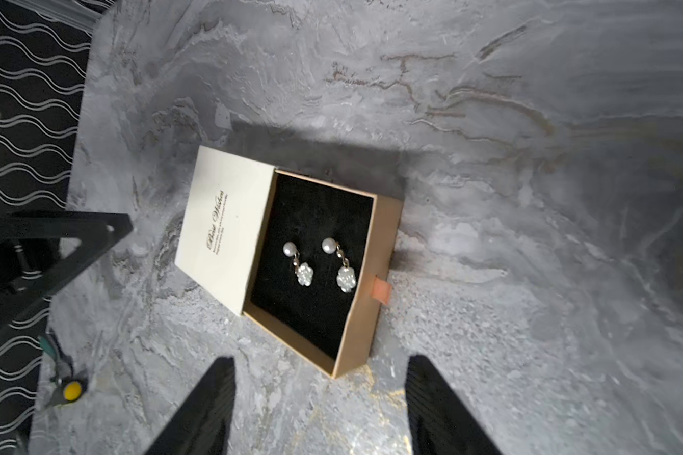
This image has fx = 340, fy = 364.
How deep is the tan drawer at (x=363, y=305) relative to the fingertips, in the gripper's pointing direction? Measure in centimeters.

Around 6.7cm.

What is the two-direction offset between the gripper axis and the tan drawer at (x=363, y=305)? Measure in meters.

0.019m to the right, 0.042m down.

